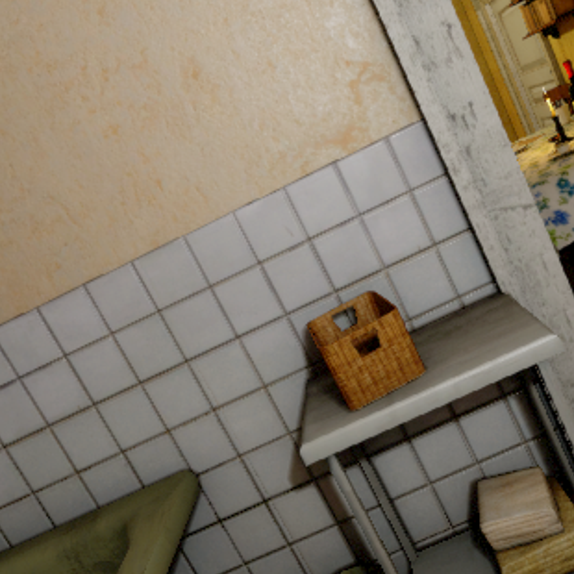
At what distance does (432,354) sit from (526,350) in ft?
0.95

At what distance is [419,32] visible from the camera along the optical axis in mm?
1672

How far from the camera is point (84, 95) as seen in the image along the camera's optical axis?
180 cm

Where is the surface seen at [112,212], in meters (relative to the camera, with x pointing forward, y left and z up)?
(1.87, 0.53, 0.24)

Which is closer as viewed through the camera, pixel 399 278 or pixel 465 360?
pixel 465 360

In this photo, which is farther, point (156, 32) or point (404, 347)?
point (156, 32)

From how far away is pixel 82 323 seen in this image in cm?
197

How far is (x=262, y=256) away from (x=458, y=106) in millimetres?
752

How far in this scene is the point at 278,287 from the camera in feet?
6.20

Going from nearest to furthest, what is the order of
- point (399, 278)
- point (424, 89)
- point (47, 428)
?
point (424, 89)
point (399, 278)
point (47, 428)

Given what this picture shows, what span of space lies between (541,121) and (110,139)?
5871 mm

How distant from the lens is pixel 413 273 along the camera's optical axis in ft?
6.05

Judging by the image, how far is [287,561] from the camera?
211 cm

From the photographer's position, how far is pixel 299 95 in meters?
1.75

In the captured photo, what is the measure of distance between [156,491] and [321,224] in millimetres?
993

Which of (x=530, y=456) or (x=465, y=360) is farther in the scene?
(x=530, y=456)

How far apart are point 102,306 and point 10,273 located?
0.30 meters

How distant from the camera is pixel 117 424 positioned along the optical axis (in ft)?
6.69

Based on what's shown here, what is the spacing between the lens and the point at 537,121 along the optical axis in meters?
6.48

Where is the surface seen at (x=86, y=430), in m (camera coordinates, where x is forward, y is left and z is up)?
(2.05, 0.66, -0.47)

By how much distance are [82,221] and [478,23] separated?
6.37m

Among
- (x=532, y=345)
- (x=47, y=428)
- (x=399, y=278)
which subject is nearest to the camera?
(x=532, y=345)

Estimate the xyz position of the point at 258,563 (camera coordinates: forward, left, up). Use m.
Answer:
(2.12, 0.09, -0.96)
